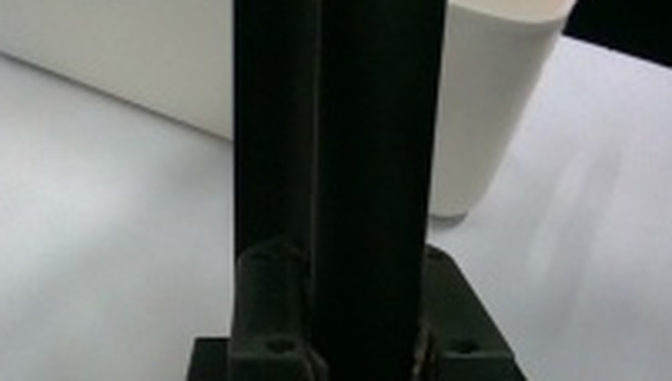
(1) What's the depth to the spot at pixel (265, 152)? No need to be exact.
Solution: 0.12 m
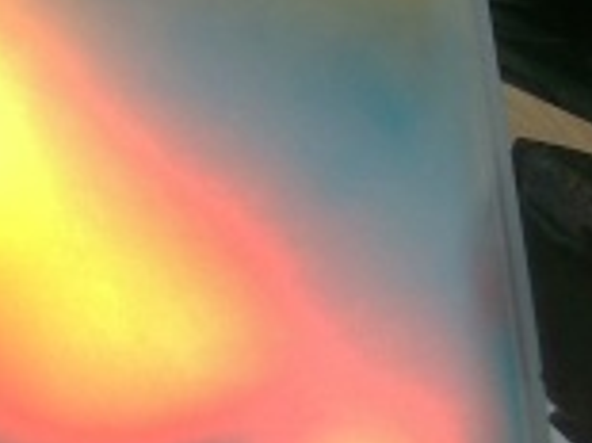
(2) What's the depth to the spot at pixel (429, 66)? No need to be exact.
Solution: 0.09 m
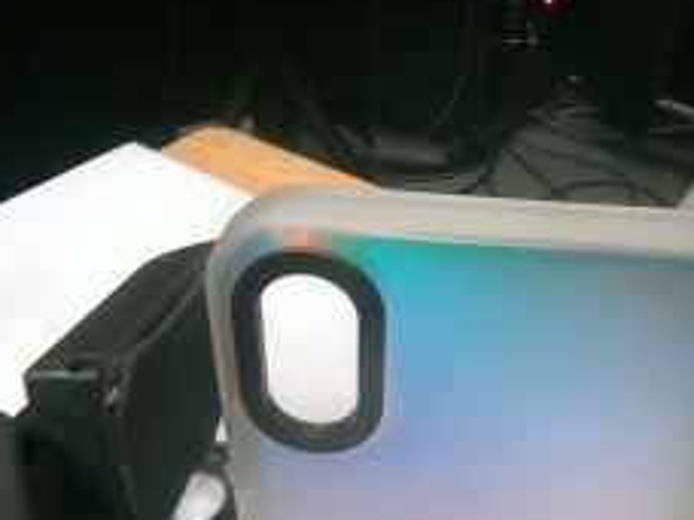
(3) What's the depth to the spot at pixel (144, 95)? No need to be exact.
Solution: 1.40 m
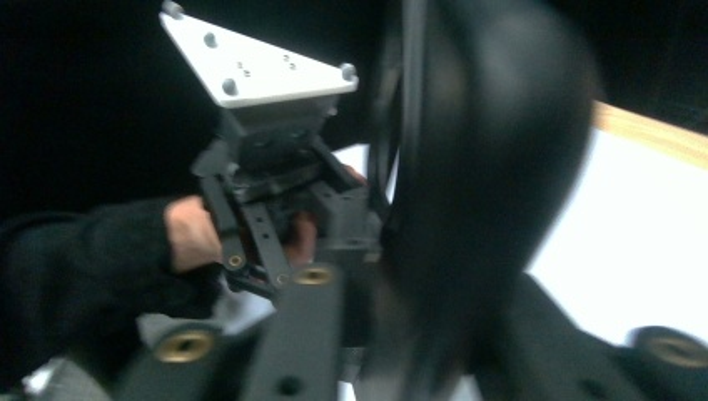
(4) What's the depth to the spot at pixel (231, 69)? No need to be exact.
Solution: 0.16 m
